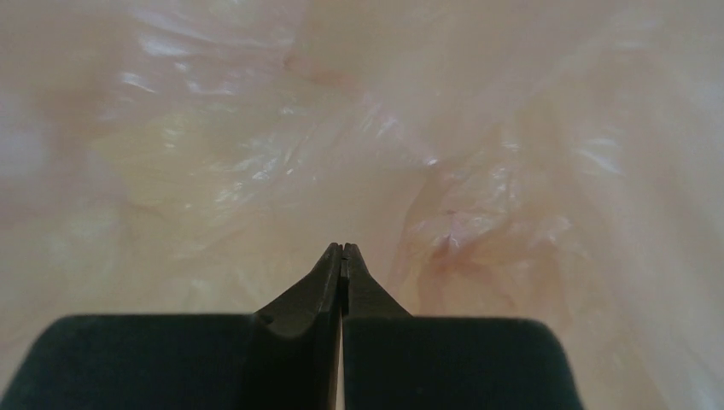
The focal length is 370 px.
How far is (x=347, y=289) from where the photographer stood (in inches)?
3.73

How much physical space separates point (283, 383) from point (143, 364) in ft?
0.068

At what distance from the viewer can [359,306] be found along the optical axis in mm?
83

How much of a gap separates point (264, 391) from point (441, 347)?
2.0 cm

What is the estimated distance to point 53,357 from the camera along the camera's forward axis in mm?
32

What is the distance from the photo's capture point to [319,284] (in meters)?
0.098

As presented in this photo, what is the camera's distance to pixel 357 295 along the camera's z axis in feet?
0.296

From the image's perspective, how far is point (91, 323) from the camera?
34 millimetres

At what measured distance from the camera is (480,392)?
0.096ft

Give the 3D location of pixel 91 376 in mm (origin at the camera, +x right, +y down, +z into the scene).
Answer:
(-22, 14, 30)

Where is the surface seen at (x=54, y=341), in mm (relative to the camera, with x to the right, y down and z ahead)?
(-28, 13, 33)

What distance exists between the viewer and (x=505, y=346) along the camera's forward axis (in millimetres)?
32

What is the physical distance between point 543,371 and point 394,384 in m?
0.012

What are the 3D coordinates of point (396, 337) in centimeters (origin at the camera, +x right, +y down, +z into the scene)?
(0.3, 1.2, 3.2)

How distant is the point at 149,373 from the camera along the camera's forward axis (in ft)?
0.099
